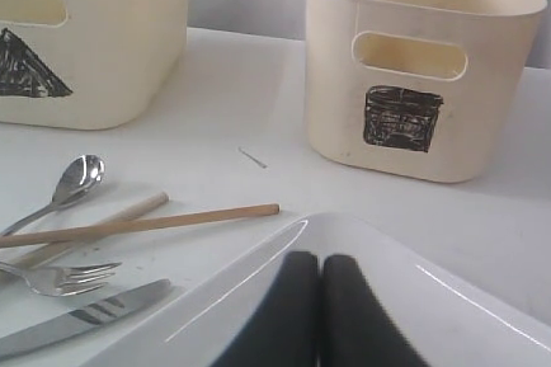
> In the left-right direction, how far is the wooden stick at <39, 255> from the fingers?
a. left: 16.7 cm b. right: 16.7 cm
a
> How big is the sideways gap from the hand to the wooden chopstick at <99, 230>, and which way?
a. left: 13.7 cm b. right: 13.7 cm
a
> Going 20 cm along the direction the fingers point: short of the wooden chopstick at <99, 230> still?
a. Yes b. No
a
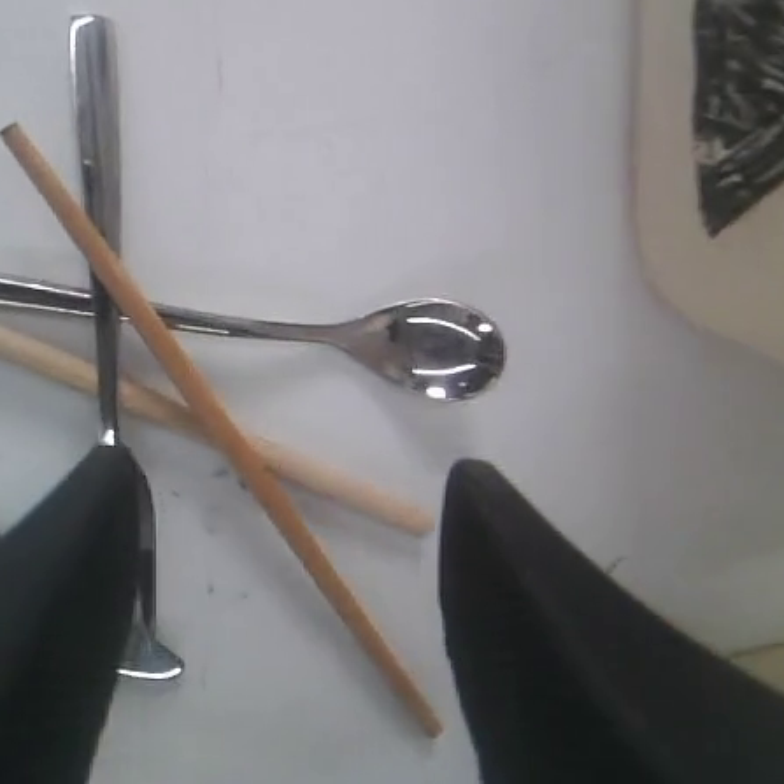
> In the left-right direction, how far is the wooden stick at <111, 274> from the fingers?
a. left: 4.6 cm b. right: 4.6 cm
a
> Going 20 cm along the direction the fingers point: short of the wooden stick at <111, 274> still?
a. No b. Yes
a
